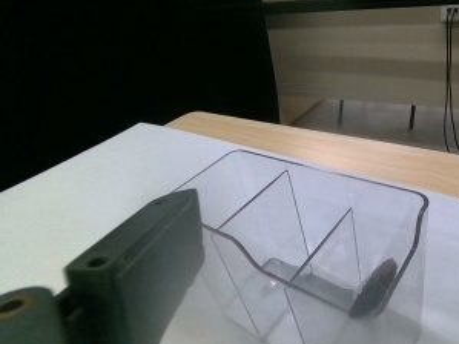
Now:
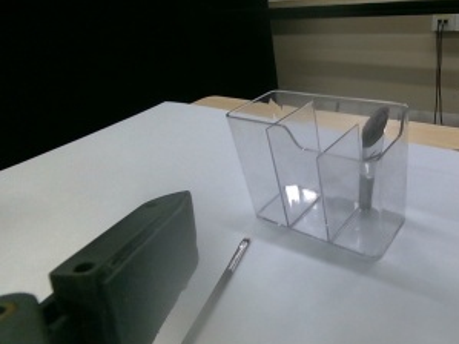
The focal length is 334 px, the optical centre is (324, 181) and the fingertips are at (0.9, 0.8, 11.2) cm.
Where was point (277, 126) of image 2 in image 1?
[223, 236]
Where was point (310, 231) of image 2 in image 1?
out of view
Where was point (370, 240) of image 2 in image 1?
out of view
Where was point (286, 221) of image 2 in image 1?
[256, 332]
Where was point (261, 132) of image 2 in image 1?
[207, 238]
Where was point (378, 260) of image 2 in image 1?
out of view
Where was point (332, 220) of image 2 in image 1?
[313, 339]
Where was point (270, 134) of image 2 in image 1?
[218, 244]
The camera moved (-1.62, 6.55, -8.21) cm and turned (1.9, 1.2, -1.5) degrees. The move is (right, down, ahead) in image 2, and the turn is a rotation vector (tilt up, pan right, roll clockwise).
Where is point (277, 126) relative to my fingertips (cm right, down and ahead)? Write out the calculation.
In image 1: (223, 236)
Lens distortion: small
Corrected for the turn = (223, 236) rotated by (-1.9, -1.2, 1.5) degrees = (213, 245)
Disparity in y = 245 - 126 = 119 px
Pixels from centre = 245 - 181 = 64 px
Depth = (focal length * move down - pixels from centre * move ahead) / disparity = (334 * 6.55 - 64 * (-8.21)) / 119 = (2187.7 - (-525.44)) / 119 = 2713.14 / 119 = 22.8 cm
Right of the camera = (x - centre x) * depth / focal length = (277 - 324) * 22.8 / 334 = -3.2 cm
Down from the camera = (y - centre y) * depth / focal length = (126 - 181) * 22.8 / 334 = -3.8 cm
Offset = (right, down, depth) - fingertips = (-3.2, -3.8, 22.8) - (0.9, 0.8, 11.2) = (-4.1, -4.6, 11.6) cm
Is that point where the fingertips would close? no
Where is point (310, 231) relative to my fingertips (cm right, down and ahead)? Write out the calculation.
In image 1: out of view, so can't triangulate
Estimated depth ≈ 27.3 cm
Right of the camera = (x - centre x) * depth / focal length = (310 - 324) * 27.3 / 334 = -1.1 cm
Down from the camera = (y - centre y) * depth / focal length = (231 - 181) * 27.3 / 334 = 4.1 cm
Offset = (right, down, depth) - fingertips = (-1.1, 4.1, 27.3) - (0.9, 0.8, 11.2) = (-2.0, 3.3, 16.1) cm
Is that point where the fingertips would close? no
